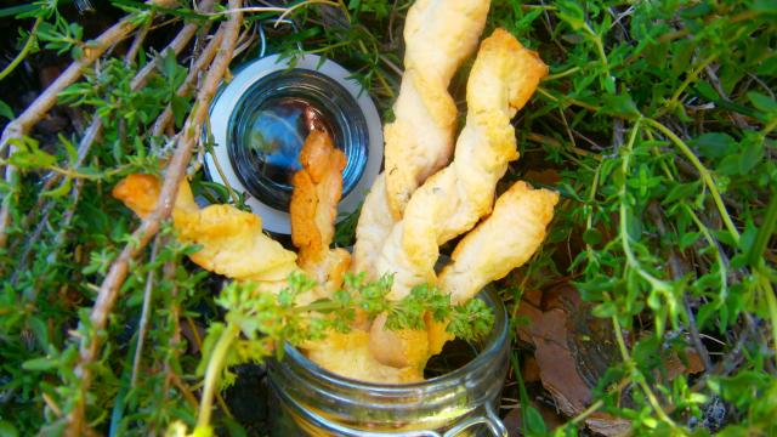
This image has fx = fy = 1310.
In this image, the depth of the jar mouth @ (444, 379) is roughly 47 cm.
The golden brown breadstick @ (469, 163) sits 47 cm from the camera.
